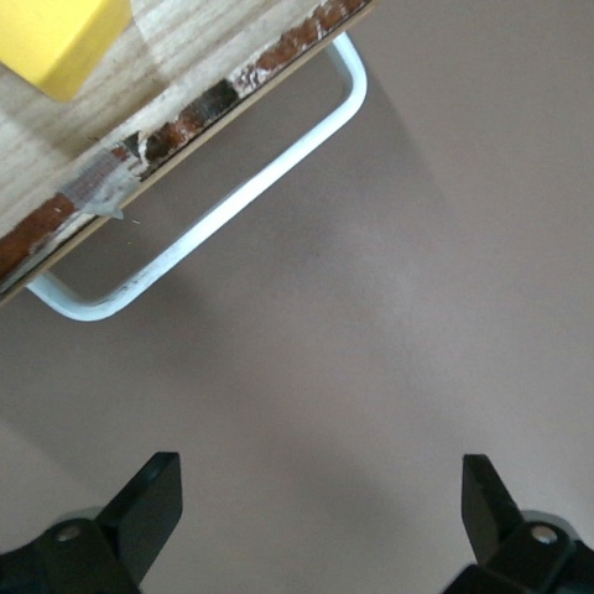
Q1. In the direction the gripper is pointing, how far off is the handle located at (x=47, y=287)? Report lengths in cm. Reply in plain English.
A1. Measured along the approach axis, the fingertips are short of the handle located at (x=47, y=287) by 3.8 centimetres.

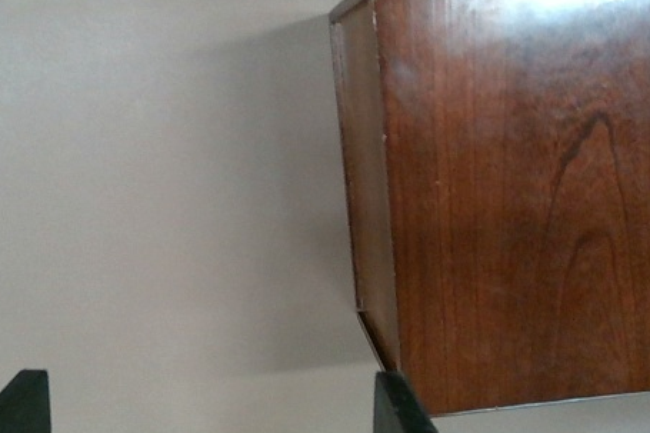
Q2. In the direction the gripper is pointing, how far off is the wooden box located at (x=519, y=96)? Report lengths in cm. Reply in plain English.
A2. Measured along the approach axis, the fingertips are short of the wooden box located at (x=519, y=96) by 24.4 centimetres.

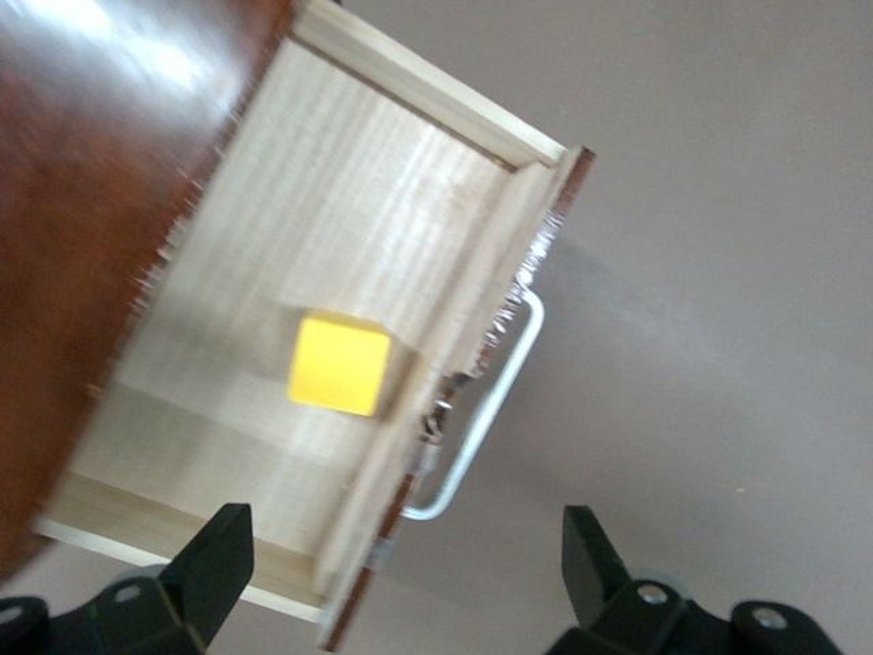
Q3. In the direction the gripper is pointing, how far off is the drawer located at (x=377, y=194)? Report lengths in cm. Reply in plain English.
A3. Measured along the approach axis, the fingertips are short of the drawer located at (x=377, y=194) by 18.3 centimetres.

